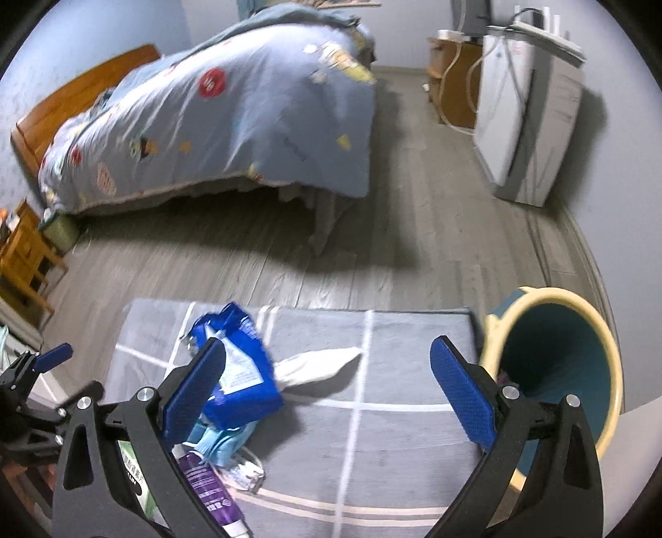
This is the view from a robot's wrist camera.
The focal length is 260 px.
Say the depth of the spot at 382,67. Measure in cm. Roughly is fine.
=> Approximately 214 centimeters.
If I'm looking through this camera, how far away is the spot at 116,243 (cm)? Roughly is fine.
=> Maybe 85 centimeters.
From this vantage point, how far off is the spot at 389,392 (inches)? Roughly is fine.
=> Close to 9 inches.
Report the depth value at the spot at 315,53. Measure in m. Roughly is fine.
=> That's 0.36 meters.
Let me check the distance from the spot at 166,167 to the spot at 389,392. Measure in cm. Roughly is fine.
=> About 75 centimeters.
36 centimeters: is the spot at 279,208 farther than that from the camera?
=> Yes.
